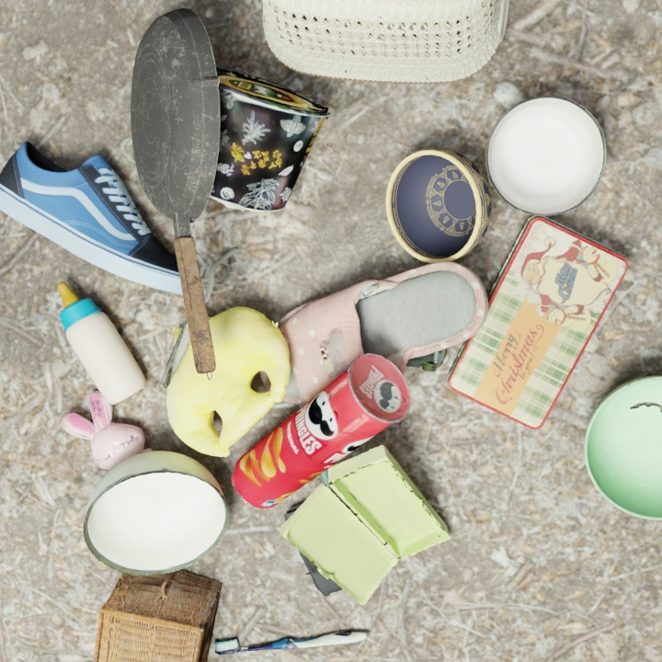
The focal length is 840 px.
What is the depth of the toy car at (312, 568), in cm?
95.8
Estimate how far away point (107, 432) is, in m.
0.93
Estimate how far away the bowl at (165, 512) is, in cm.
93.2
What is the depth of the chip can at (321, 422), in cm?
86.4
